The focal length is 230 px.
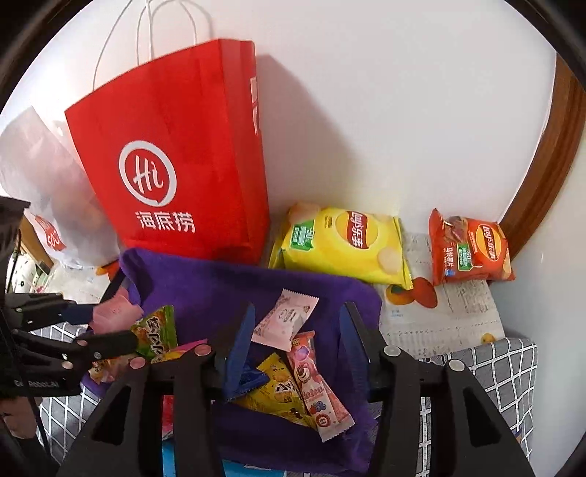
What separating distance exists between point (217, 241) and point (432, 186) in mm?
316

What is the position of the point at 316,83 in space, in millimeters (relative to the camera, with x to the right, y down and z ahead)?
(21, -192, 209)

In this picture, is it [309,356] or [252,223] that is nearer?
[309,356]

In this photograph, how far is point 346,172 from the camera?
297 millimetres

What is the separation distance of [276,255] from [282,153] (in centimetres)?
13.5

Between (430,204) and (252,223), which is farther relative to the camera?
(430,204)

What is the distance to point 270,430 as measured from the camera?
0.537ft

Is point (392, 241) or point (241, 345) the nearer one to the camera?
point (241, 345)

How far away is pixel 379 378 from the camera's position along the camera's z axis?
6.7 cm

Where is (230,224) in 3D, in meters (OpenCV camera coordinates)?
(-0.071, -0.027, 0.230)

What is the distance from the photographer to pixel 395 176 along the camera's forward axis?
0.959 feet

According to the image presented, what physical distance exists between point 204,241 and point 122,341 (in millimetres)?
157

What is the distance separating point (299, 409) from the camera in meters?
0.143

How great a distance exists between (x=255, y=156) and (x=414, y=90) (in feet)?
0.694

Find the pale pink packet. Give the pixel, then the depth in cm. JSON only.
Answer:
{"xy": [284, 319], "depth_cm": 23.0}

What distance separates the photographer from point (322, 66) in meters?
0.192

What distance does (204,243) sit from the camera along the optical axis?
0.255m

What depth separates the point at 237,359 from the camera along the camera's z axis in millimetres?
78
